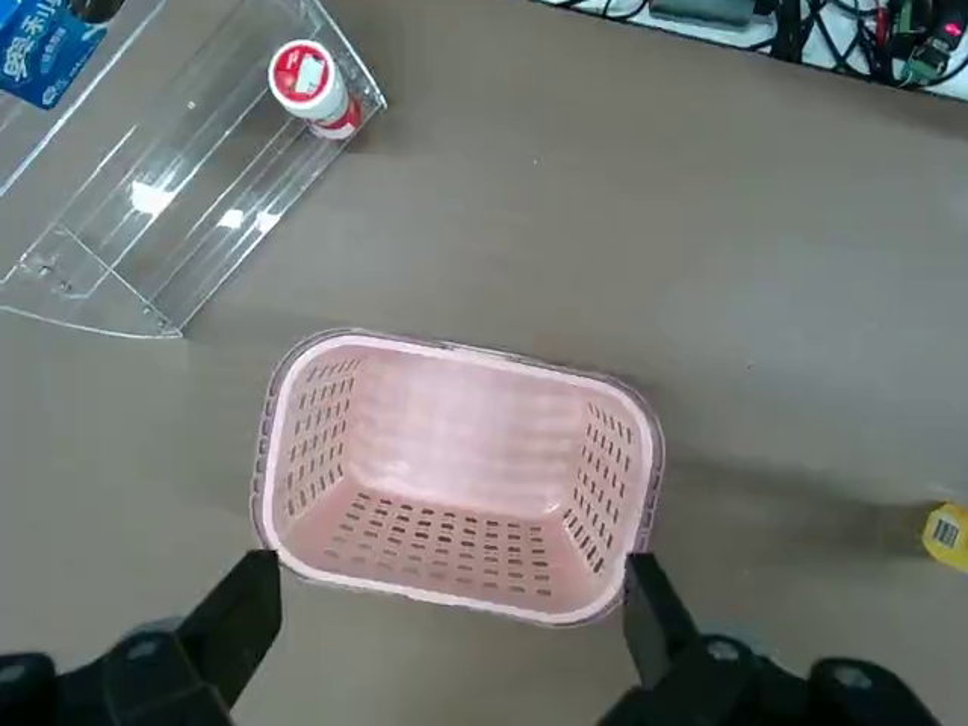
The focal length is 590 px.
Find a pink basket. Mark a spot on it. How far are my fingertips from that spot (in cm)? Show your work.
Where the fingertips would meet: at (455, 561), depth ≈ 15.6 cm
Pink basket: at (451, 475), depth ≈ 61.1 cm
Ahead = object depth - fingertip depth = 61.1 - 15.6 = 45.5 cm
Right of the fingertips ≈ -2.8 cm
Down from the fingertips ≈ 5.8 cm
Total distance = sqrt(ahead^2 + right^2 + down^2) = sqrt(45.5^2 + (-2.8)^2 + 5.8^2) = 46.0 cm
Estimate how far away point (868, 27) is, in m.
0.56
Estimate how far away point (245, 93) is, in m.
0.57
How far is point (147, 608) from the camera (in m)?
0.63
